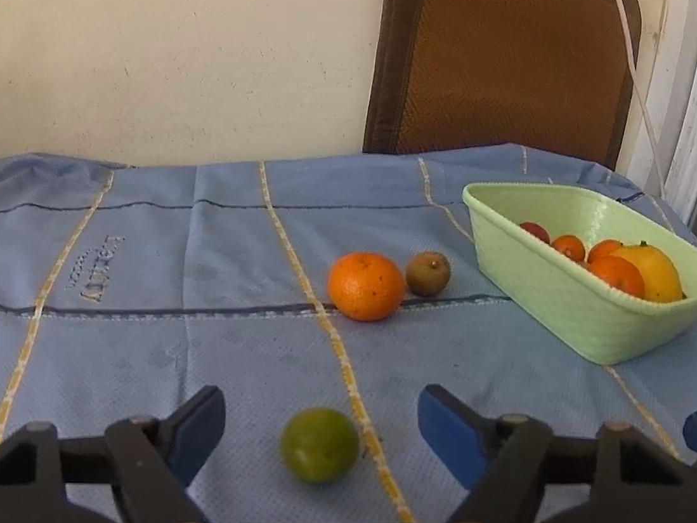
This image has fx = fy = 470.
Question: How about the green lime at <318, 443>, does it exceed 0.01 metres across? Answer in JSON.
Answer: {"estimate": true}

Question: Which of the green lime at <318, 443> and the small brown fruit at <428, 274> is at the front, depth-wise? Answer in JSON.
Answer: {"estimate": "green lime"}

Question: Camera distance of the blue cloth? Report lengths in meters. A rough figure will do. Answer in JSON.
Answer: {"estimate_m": 0.26}

